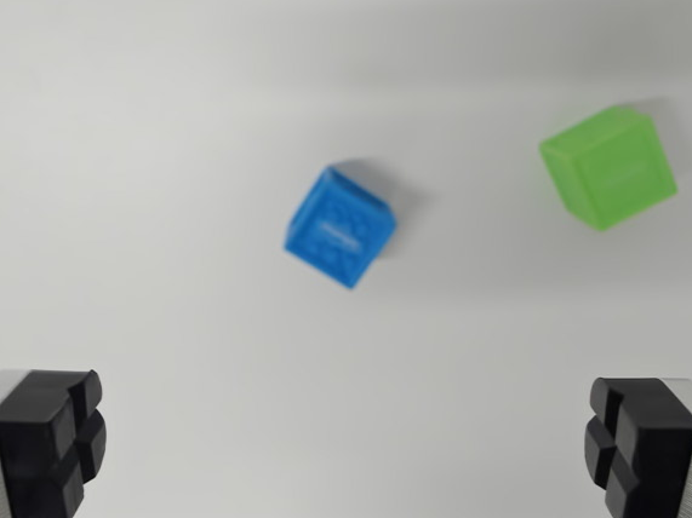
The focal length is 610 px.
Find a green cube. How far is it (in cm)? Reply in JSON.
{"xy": [608, 166], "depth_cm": 37.8}
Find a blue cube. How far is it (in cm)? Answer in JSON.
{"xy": [341, 228], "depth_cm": 38.7}
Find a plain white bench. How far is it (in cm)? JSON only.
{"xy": [144, 119], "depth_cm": 41.3}
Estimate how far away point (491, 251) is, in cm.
44.6
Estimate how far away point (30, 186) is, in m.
0.423
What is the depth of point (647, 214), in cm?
44.1
